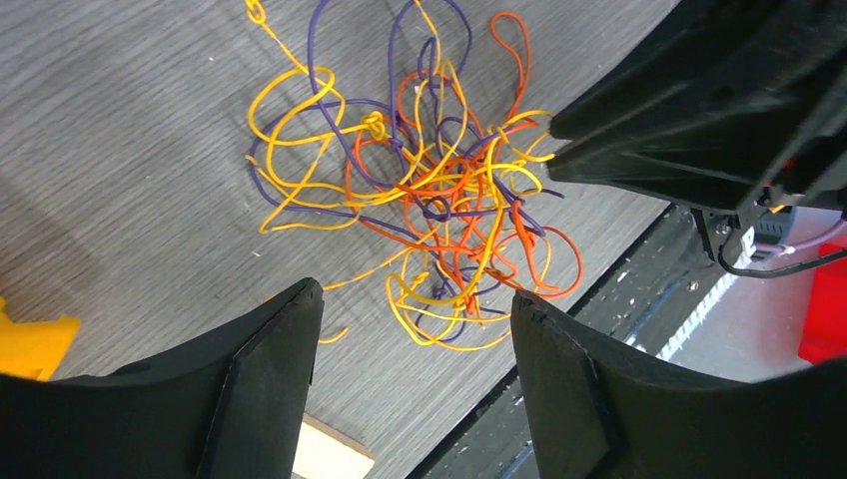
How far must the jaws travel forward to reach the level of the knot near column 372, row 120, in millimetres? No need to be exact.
About 101 mm.

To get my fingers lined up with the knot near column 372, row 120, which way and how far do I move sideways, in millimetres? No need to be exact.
Left: 22 mm.

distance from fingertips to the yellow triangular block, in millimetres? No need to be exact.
About 122 mm.

